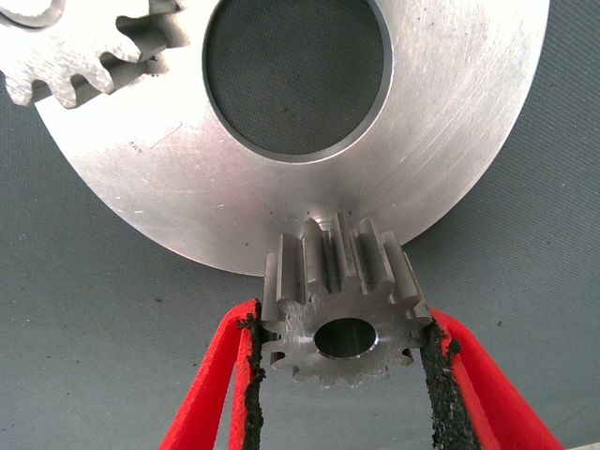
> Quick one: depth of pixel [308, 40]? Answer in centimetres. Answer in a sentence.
Pixel [308, 40] is at a depth of 9.8 cm.
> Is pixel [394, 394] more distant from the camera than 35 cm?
No
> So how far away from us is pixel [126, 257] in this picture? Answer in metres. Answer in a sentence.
Relative to the camera, pixel [126, 257] sits at a depth of 0.126 m.
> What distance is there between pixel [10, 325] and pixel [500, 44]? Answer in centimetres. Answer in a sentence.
The actual distance between pixel [10, 325] and pixel [500, 44] is close to 18.9 cm.
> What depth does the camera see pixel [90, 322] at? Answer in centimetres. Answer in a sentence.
The estimated depth of pixel [90, 322] from the camera is 13.9 cm.
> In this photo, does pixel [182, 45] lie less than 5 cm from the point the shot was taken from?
No
